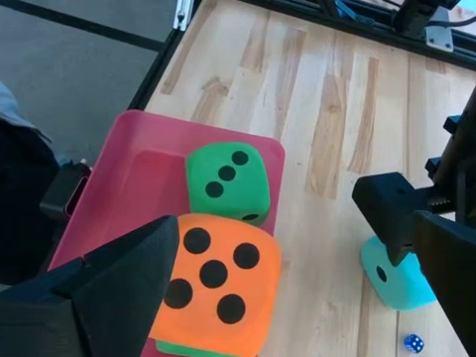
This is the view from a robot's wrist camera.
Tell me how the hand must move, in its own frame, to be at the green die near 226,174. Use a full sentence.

The hand-frame displacement from the fingertips to the green die near 226,174 is 5.5 centimeters to the left, 5.2 centimeters down and 20.1 centimeters forward.

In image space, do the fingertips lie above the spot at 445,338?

Yes.

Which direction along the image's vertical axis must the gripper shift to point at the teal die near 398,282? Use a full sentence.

The gripper, to aim squarely at the teal die near 398,282, must move in the image down.

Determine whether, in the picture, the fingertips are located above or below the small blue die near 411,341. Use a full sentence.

In the picture, the fingertips are above the small blue die near 411,341.

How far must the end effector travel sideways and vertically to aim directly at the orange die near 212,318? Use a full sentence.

Getting the TCP in line with the orange die near 212,318 takes 4.5 centimeters to the left and 8.6 centimeters down.

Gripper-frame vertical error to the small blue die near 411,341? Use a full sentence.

The up/down move of the end effector in its own frame that lines it up with the small blue die near 411,341 is 23.3 centimeters down.

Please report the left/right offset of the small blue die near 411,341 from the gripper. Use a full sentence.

Measured left/right from the fingertips, the small blue die near 411,341 sits 14.0 centimeters to the right.

